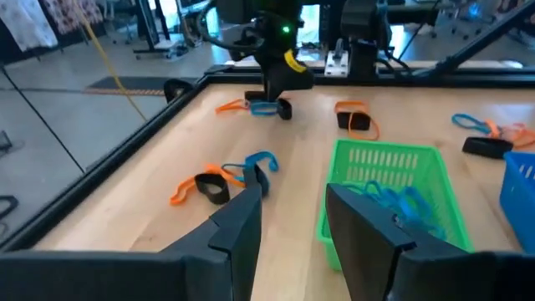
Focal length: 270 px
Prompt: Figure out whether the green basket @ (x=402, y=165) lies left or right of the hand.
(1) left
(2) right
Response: 2

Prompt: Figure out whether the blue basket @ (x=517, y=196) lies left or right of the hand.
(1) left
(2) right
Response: 2

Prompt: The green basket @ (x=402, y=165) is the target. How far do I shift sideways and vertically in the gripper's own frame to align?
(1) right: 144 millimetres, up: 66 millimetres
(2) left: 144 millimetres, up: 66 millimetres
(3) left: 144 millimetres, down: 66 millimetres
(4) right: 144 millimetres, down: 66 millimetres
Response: 4

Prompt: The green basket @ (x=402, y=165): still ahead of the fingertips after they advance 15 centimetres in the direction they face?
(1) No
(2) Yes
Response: 2

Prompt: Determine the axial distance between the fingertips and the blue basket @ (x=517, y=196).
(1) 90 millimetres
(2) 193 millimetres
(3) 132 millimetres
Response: 3

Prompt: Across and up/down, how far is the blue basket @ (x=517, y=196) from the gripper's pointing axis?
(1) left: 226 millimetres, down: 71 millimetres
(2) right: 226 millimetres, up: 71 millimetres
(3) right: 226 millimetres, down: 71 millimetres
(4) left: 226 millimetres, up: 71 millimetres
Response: 3

